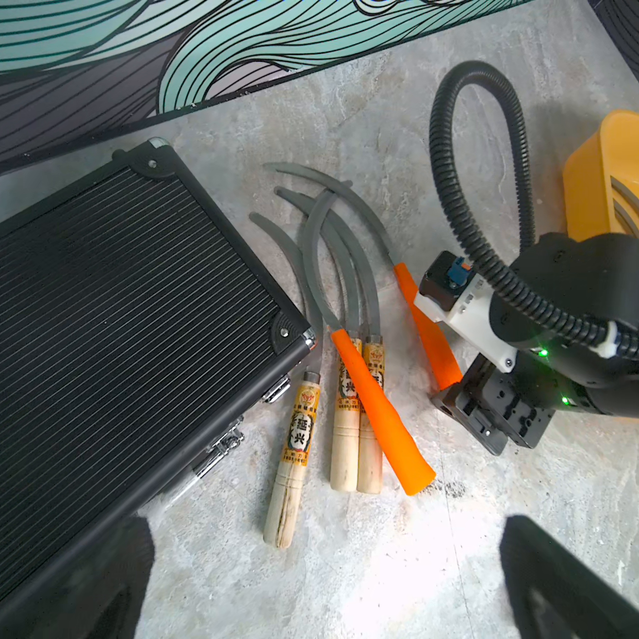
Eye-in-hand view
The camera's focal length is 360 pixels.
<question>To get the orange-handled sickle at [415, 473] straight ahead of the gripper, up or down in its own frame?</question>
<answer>down</answer>
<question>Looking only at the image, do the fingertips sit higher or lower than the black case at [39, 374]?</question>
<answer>lower</answer>
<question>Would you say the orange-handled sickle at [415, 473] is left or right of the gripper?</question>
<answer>right</answer>
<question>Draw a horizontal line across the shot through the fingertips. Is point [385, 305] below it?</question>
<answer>no</answer>
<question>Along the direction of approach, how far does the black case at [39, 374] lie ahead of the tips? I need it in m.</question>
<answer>0.135</answer>
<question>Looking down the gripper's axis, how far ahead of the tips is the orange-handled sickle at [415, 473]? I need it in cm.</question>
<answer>15.4</answer>
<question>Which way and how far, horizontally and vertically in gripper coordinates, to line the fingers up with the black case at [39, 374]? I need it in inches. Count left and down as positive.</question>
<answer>(7.4, 1.8)</answer>
